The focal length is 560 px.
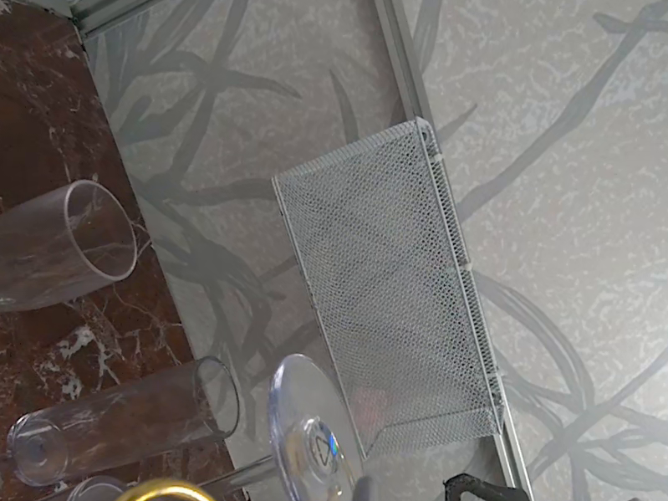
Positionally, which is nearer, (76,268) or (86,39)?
(76,268)

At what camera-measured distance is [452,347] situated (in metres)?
0.70

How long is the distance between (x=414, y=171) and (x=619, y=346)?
0.34 m

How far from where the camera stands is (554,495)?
0.73 metres

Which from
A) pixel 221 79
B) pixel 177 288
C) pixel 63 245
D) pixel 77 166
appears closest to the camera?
pixel 63 245

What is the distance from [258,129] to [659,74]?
1.582ft

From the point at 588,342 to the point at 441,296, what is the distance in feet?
0.66

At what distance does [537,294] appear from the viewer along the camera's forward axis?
0.71 m

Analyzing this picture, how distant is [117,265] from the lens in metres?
0.34

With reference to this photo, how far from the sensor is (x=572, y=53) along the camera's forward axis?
2.223 feet

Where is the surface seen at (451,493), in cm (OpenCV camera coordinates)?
(7.9, 15.2, 35.4)

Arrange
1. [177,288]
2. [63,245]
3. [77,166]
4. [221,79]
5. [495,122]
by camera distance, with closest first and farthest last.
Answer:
[63,245], [77,166], [495,122], [221,79], [177,288]

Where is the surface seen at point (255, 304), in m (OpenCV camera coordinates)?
(-0.111, 0.077, 0.807)

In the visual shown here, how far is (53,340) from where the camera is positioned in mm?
542

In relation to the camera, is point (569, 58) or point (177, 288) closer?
point (569, 58)

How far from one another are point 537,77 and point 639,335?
12.64 inches

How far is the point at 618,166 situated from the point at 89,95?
635mm

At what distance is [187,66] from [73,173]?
223 millimetres

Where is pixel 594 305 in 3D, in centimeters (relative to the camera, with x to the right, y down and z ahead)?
(33.0, 6.8, 69.6)

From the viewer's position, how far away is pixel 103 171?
70.0 centimetres

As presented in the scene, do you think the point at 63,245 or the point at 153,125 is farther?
the point at 153,125

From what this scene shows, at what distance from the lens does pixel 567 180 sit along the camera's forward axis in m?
0.69

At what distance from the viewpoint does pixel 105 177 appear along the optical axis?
2.300ft
